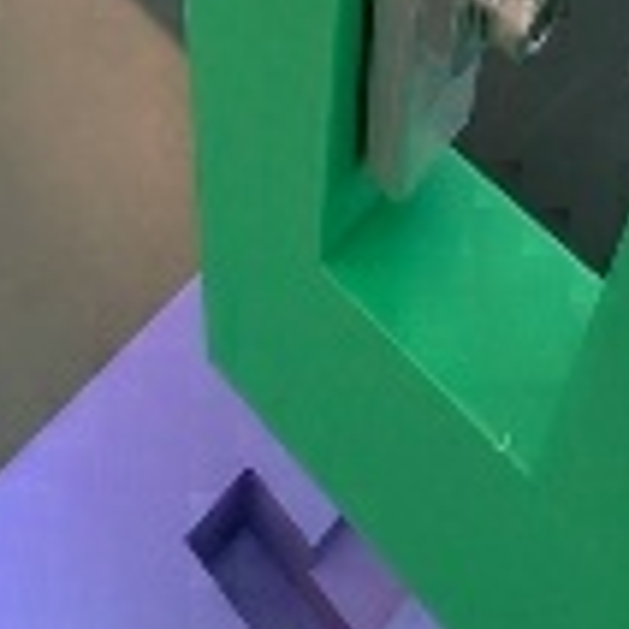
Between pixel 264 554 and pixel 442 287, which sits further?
pixel 264 554

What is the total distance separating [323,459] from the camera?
18.3 centimetres

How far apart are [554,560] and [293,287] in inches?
2.07

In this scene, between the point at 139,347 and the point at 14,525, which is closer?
the point at 14,525

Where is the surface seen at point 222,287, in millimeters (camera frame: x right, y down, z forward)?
(-18, -4, 177)

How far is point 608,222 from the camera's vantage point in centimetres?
41.9

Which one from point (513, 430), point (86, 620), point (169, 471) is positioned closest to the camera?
point (513, 430)

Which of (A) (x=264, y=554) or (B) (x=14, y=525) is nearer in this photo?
(B) (x=14, y=525)

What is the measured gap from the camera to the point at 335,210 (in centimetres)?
14.4

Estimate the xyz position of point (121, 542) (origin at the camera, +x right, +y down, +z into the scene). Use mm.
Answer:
(-72, 63, 343)

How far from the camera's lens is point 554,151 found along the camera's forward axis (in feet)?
1.395

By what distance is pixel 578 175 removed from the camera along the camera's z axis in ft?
1.380

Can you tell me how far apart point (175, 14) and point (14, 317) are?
0.170m

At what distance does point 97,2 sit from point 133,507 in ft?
0.861

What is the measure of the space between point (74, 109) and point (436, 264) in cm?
37.8

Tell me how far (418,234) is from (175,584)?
216 mm

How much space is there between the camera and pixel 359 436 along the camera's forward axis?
16.6cm

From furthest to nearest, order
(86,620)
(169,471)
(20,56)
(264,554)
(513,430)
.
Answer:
(20,56) → (264,554) → (169,471) → (86,620) → (513,430)

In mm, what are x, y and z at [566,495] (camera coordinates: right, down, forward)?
(35, 19, 130)

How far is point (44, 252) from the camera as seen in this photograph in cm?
45.2

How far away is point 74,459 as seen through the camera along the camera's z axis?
354 mm

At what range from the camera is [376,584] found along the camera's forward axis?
0.369 metres

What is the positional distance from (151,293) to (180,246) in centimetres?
2.6
